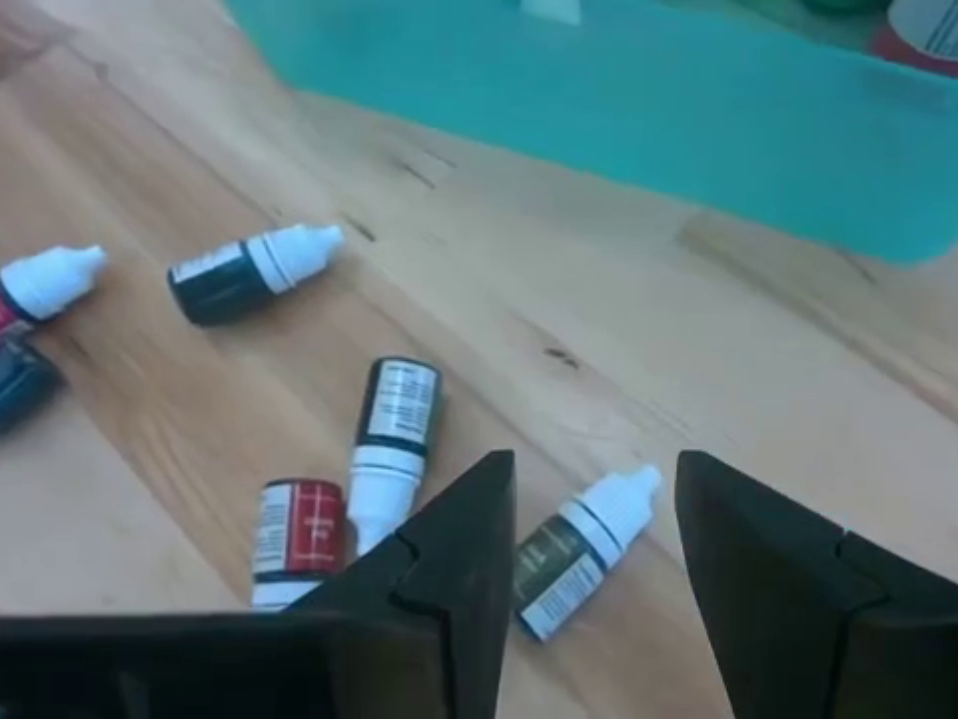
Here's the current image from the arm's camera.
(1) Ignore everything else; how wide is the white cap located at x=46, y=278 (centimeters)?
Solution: 1.6 cm.
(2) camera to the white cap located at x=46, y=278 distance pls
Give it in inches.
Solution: 7.3 in.
